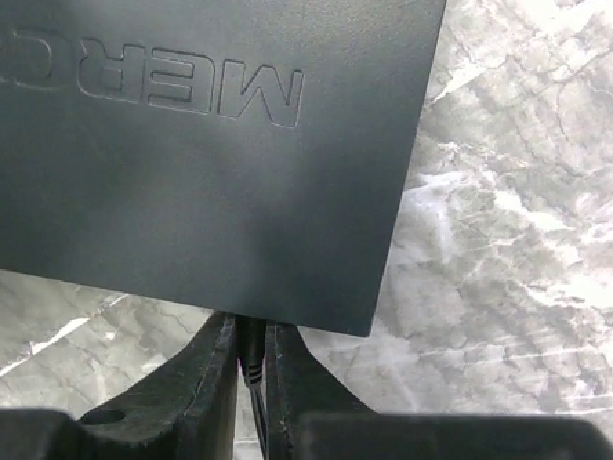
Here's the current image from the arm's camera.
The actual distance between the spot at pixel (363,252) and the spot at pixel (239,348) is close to 37 mm.
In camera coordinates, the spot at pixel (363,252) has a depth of 120 mm.
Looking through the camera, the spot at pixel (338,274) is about 122 mm away.
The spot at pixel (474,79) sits 132 mm from the camera.
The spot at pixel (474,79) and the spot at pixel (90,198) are 93 mm apart.
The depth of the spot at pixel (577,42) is 129 mm.
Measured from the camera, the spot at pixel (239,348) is 127 mm away.
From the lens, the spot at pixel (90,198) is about 119 mm away.
